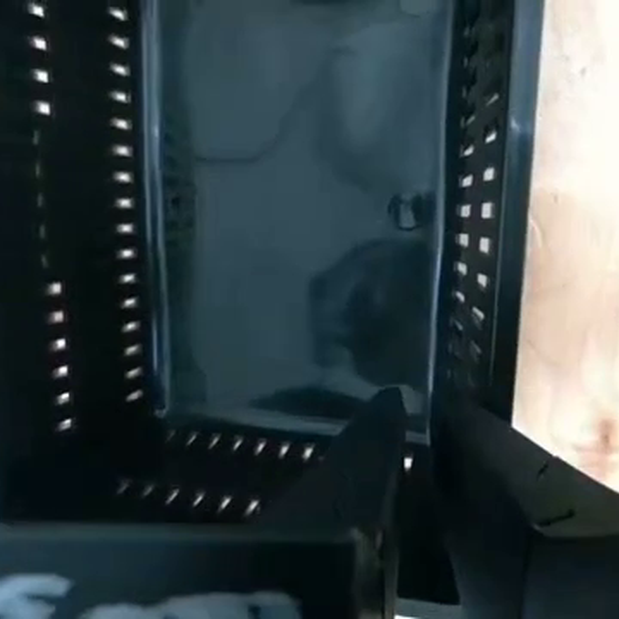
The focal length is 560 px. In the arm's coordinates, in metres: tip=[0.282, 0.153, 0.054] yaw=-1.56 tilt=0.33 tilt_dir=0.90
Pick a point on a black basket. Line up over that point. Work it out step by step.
Black basket: pixel (157, 404)
Going straight down, the gripper lands at: (441, 356)
Error right in the image: about -0.088 m
Error up in the image: about -0.021 m
Image right, in the arm's axes = (cos(yaw), sin(yaw)) = (cos(-1.56), sin(-1.56)) = (0.011, -1.000)
Image up, in the arm's axes = (-sin(yaw), cos(yaw)) = (1.000, 0.011)
Move = error right * image right + error up * image up = -0.088 * (0.011, -1.000) + (-0.021) * (1.000, 0.011) = (-0.022, 0.088) m
New position = tip + move = (0.282, 0.153) + (-0.022, 0.088) = (0.260, 0.241) m
Length of the move = sqrt((-0.022)^2 + 0.088^2) = 0.091 m
Lined up already (within 0.02 m)? 0.091 >= 0.02, so no
